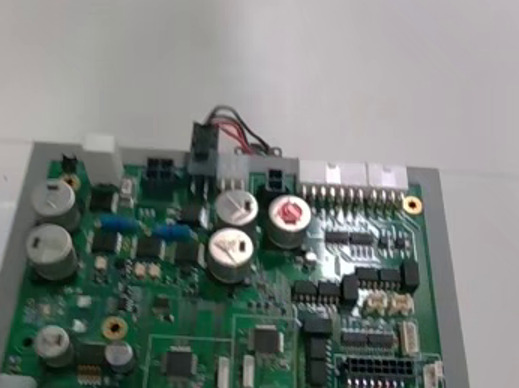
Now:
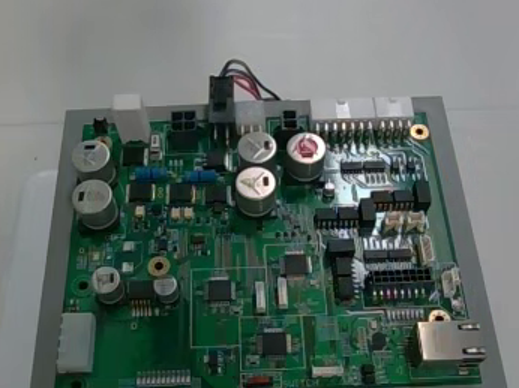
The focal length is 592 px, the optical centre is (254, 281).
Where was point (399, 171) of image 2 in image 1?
[387, 246]
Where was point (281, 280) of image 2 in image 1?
[248, 358]
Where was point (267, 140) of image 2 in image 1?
[249, 200]
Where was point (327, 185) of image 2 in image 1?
[309, 254]
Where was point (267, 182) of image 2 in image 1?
[244, 247]
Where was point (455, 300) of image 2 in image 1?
out of view
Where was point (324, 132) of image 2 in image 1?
[311, 196]
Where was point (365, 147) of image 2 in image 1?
[353, 216]
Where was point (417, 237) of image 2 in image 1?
[401, 322]
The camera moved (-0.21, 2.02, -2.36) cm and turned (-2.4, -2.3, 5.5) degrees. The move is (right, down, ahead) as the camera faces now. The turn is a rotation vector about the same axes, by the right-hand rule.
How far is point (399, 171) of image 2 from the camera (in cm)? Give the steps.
Same point in image 1: (387, 246)
Lens distortion: small
Corrected for the turn = (387, 246) rotated by (2.4, 2.3, -5.5) degrees = (407, 207)
Shift in y = 207 - 171 = 36 px
Pixels from centre = 207 - 281 = -74 px
Depth = (focal length · move down - pixels from centre · move ahead) / shift = (592 · 2.02 - (-74) · (-2.36)) / 36 = (1195.84 - 174.64) / 36 = 1021.2 / 36 = 28.4 cm
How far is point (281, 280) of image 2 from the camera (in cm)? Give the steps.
Same point in image 1: (248, 358)
Lens distortion: small
Corrected for the turn = (248, 358) rotated by (2.4, 2.3, -5.5) degrees = (278, 332)
Shift in y = 332 - 280 = 52 px
Pixels from centre = 332 - 281 = 51 px
Depth = (focal length · move down - pixels from centre · move ahead) / shift = (592 · 2.02 - 51 · (-2.36)) / 52 = (1195.84 - (-120.36)) / 52 = 1316.2 / 52 = 25.3 cm
